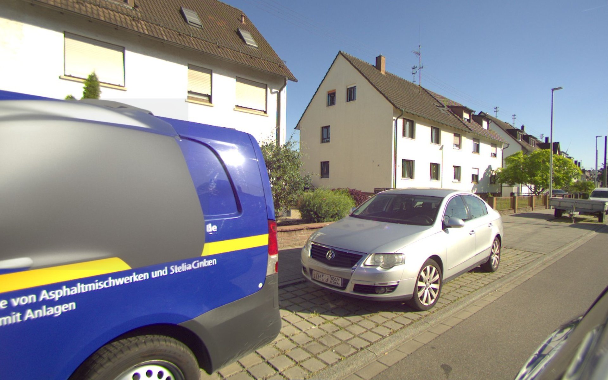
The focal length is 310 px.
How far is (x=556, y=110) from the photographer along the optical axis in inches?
915

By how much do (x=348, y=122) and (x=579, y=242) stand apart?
624 inches

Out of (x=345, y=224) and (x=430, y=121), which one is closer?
(x=345, y=224)

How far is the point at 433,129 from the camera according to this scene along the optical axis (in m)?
24.3

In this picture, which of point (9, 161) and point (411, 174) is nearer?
point (9, 161)

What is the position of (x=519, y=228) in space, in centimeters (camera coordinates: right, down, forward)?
(791, 146, 1135)

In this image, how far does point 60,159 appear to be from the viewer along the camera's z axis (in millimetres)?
1461

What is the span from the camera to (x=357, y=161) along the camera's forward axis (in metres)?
22.3

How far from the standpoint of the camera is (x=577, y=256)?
7.12m

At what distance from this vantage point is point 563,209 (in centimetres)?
1691

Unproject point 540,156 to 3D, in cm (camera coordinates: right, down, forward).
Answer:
(2246, -265, 2934)

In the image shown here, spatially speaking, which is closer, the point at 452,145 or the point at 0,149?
the point at 0,149

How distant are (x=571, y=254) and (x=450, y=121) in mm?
19398

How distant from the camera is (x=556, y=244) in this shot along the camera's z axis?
8326 mm

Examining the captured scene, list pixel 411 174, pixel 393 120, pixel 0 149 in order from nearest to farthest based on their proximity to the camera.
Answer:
pixel 0 149 < pixel 393 120 < pixel 411 174

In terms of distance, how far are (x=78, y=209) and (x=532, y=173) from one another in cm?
3565

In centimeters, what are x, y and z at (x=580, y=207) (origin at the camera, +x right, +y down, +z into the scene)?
(1355, 97, 1519)

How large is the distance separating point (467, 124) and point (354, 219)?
89.4 feet

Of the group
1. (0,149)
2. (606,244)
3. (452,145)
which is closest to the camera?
(0,149)

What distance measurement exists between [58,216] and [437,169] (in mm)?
26412

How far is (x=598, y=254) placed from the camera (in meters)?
7.35

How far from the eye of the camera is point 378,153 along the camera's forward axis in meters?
21.1

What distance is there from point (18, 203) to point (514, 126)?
191 ft
